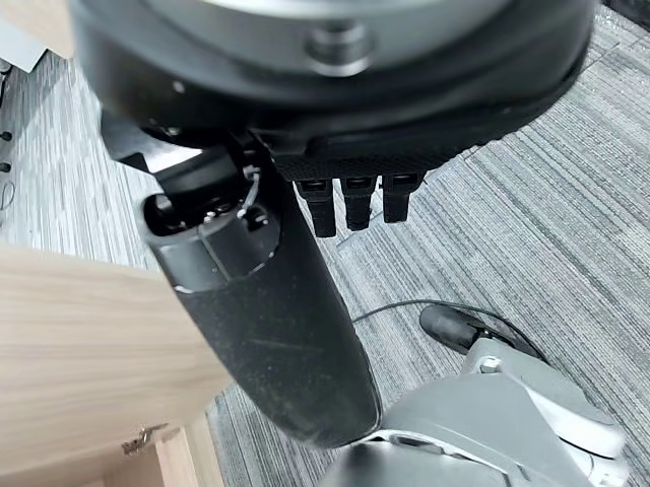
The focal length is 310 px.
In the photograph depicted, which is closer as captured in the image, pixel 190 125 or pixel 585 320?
pixel 190 125

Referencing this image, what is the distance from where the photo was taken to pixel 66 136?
165.0 cm

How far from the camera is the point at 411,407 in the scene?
15.2 cm

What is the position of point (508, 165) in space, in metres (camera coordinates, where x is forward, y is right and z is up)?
(0.560, 0.337, 0.160)

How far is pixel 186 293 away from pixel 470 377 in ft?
0.620

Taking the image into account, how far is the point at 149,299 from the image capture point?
1.157 feet

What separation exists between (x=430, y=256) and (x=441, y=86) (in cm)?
57.0

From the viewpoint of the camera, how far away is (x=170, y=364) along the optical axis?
1.413ft

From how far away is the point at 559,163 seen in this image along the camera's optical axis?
527mm

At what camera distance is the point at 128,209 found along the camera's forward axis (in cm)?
115.8

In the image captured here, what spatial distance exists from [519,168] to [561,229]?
0.423 ft

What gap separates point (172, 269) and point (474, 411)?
165 mm

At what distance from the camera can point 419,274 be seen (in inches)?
23.01

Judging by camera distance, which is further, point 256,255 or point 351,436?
point 351,436

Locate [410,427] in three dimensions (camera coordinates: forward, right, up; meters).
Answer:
(0.139, 0.040, -0.079)

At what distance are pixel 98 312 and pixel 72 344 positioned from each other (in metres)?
0.046

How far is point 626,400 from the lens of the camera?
1.399 feet

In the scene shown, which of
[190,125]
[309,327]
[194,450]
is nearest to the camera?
[190,125]

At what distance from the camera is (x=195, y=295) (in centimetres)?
6.5

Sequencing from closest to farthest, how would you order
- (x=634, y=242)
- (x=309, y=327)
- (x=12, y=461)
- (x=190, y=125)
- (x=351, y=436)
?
(x=190, y=125) → (x=309, y=327) → (x=351, y=436) → (x=12, y=461) → (x=634, y=242)

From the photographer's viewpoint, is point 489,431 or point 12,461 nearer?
point 489,431

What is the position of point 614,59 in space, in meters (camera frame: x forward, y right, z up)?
(0.523, 0.509, 0.339)

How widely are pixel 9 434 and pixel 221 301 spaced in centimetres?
47.3
